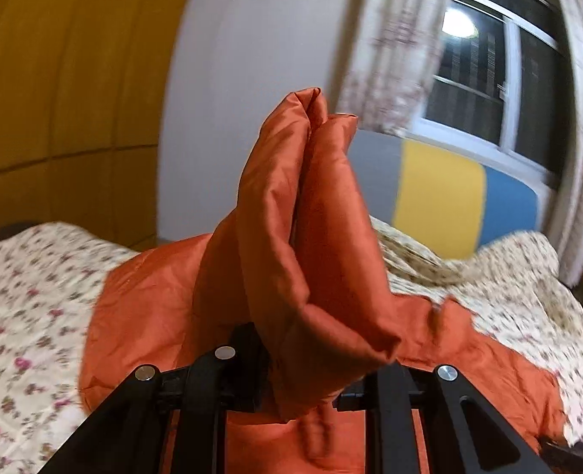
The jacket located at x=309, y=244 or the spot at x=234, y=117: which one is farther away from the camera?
The spot at x=234, y=117, by depth.
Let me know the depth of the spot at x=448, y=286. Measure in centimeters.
Roughly 85.8 cm.
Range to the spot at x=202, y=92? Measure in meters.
About 1.307 m from the camera.
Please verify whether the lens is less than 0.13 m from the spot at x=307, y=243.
Yep
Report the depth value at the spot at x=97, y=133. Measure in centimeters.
About 92.7 cm from the camera.
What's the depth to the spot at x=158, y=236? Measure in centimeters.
165.2 cm or so.
